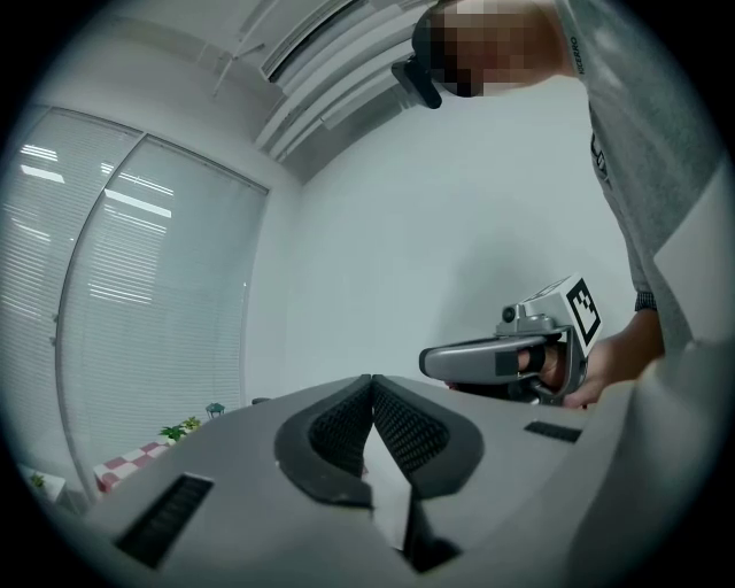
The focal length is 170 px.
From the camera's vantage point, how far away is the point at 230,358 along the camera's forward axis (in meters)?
0.796

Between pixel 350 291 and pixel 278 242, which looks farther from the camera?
pixel 278 242

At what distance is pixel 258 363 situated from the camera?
0.892m

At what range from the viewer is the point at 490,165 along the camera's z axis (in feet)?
1.676

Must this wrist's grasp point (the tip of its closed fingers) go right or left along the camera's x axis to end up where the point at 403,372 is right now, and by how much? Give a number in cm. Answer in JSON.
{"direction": "right", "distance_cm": 12.0}

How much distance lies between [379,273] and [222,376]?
3.327 ft

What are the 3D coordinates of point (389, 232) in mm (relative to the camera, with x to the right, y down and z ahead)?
(99, -259, 739)

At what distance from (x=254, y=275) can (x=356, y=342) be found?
79.5 cm

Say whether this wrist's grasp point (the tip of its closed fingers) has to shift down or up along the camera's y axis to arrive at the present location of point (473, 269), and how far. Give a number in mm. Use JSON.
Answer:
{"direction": "up", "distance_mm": 124}

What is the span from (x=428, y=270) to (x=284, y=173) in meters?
1.547

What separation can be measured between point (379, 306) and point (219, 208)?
3.929ft

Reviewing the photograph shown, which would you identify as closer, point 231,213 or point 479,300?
point 479,300

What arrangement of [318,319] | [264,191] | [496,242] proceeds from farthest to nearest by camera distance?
[264,191] → [318,319] → [496,242]

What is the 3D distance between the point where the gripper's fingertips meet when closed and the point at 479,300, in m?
0.503

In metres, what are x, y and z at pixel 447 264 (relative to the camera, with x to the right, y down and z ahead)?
(0.276, -0.091, 0.565)

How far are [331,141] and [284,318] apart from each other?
1691 millimetres

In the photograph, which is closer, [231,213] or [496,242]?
[496,242]

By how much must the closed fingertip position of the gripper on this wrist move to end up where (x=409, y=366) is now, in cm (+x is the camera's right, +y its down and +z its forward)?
(13.8, 21.2, 45.6)

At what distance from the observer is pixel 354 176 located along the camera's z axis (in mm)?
1004

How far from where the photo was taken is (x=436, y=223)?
2.016ft

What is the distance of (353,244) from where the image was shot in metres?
0.859

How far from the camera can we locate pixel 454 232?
56.9 centimetres

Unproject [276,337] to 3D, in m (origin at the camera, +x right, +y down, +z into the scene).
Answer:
(-0.588, 0.298, 1.021)

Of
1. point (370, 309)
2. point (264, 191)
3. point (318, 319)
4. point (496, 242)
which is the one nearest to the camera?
point (496, 242)

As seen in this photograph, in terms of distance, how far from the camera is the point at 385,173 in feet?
2.754

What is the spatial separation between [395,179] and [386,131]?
552 mm

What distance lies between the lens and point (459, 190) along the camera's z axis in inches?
22.81
